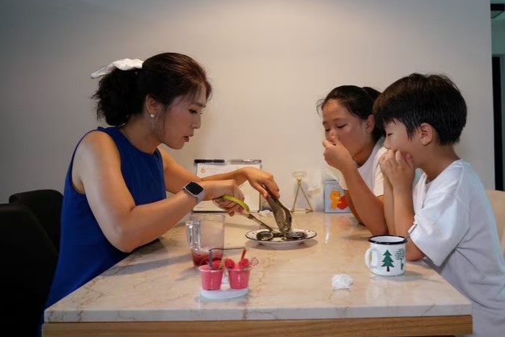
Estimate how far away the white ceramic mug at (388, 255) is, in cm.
95.7
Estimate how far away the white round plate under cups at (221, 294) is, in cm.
83.5
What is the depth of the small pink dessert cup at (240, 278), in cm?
85.4
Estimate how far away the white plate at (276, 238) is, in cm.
129.1
